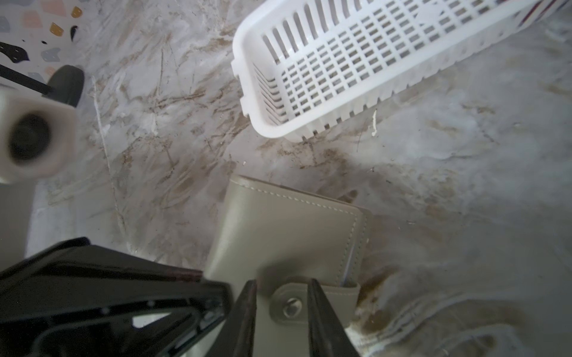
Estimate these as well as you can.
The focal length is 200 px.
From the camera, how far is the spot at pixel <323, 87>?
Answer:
0.163 m
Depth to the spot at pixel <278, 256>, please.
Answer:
0.096 m
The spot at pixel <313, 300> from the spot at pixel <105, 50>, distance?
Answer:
0.493 m
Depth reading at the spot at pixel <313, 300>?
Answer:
0.080 m
